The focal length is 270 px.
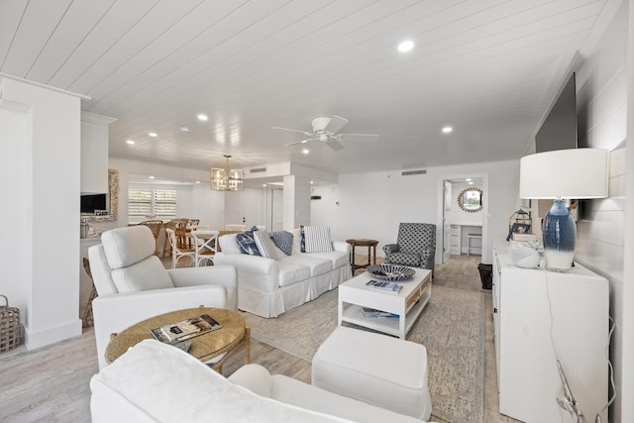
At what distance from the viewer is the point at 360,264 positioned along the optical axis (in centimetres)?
626

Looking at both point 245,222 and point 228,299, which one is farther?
point 245,222

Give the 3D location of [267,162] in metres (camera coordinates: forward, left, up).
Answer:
(6.20, 1.14, 1.13)

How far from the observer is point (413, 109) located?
2918mm

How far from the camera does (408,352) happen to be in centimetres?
149

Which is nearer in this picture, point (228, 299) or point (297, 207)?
point (228, 299)

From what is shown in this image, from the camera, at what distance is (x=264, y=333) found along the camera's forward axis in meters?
2.68

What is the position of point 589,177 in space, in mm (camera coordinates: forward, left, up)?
(1425, -1456, 180)

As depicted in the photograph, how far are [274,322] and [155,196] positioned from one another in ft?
23.5

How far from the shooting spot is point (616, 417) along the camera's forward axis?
4.42 feet

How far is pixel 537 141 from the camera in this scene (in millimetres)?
2824

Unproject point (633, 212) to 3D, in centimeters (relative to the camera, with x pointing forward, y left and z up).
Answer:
(110, -130, 0)

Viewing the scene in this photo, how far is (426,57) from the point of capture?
6.44 feet

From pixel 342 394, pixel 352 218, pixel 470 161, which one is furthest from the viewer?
pixel 352 218

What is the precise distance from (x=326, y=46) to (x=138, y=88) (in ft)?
6.31

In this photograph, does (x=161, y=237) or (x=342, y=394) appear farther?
(x=161, y=237)

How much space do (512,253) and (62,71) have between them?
12.5ft

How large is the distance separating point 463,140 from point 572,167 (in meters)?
2.88

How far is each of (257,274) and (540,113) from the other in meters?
3.65

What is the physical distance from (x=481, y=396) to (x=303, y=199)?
16.9 feet

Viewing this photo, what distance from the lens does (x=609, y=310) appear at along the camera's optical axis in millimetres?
1451

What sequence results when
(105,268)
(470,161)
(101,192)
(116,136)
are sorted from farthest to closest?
(470,161) > (116,136) > (101,192) > (105,268)

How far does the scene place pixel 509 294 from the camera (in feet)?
5.28
